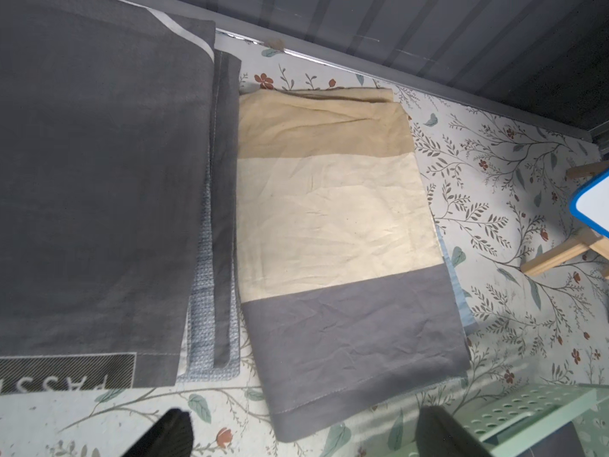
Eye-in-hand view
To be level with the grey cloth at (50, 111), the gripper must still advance 151 mm.
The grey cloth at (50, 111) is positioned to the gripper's left.
